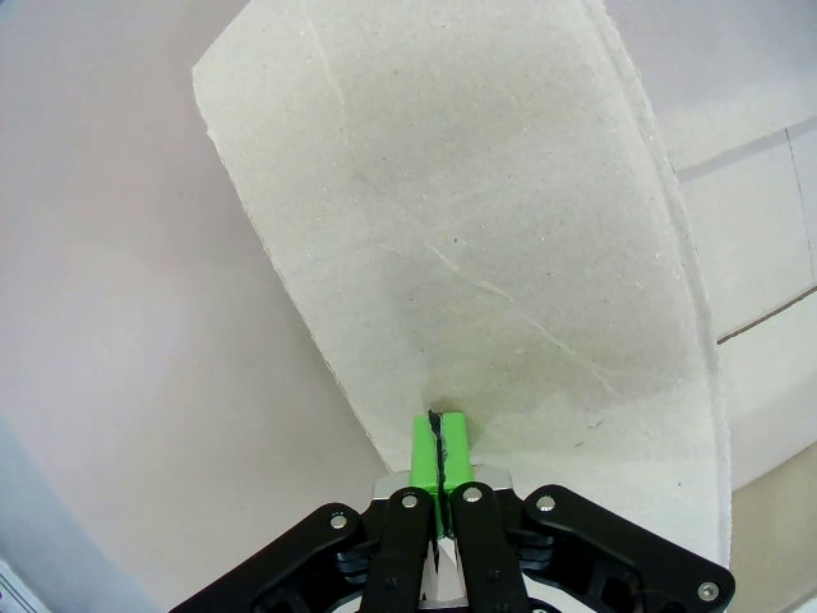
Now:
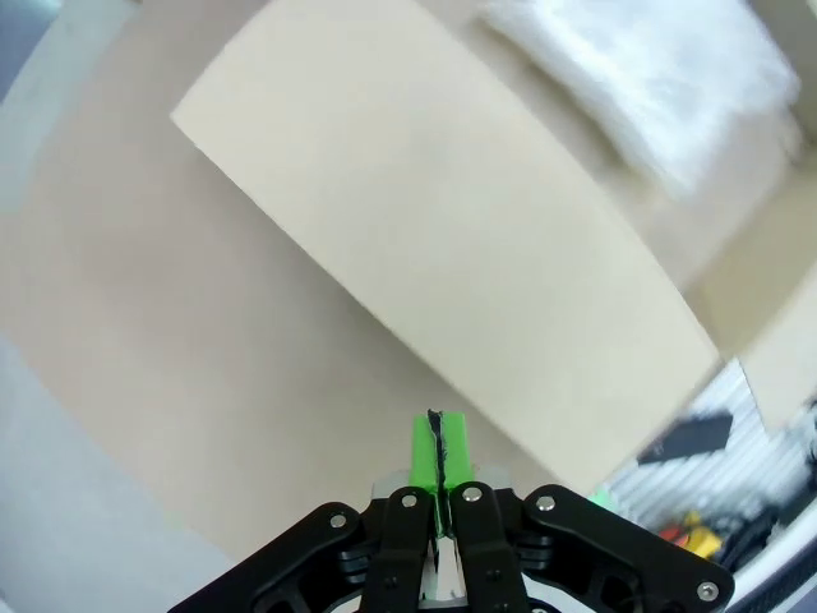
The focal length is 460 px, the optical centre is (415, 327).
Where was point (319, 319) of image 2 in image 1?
[264, 396]
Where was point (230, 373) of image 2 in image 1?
[140, 405]
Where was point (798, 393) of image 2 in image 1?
out of view
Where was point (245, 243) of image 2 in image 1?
[192, 260]
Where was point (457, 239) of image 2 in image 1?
hidden
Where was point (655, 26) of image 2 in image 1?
out of view
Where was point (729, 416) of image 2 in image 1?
hidden
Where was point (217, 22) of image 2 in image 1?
out of view
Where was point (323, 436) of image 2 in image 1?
[235, 510]
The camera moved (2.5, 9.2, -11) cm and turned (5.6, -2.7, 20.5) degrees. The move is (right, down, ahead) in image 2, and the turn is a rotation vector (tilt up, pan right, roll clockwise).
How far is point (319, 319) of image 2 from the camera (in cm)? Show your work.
Match in image 1: (264, 396)
Lens distortion: small
With the camera's turn undone = (264, 396) rotated by (-5.6, 2.7, -20.5) degrees = (326, 486)
Shift in y = 486 - 319 = 167 px
Pixels from centre = 486 - 327 = 159 px
Depth = (focal length · move down - pixels from centre · move ahead) / shift = (460 · 9.2 - 159 · (-11)) / 167 = (4232 - (-1749)) / 167 = 5981 / 167 = 35.8 cm
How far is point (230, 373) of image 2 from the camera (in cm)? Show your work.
Match in image 1: (140, 405)
Lens distortion: too large to triangulate
Depth ≈ 36.4 cm
